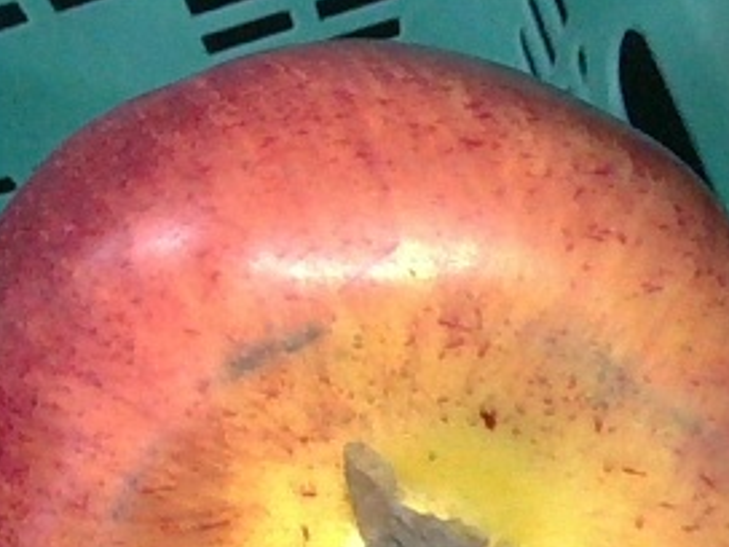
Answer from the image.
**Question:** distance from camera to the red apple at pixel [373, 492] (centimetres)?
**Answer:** 6.6

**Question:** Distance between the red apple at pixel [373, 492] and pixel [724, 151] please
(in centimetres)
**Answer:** 11.9

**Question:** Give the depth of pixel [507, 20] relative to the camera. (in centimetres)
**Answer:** 26.1

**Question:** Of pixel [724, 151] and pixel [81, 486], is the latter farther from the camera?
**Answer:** Nope.

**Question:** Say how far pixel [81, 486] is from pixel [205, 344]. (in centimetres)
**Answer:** 1.2

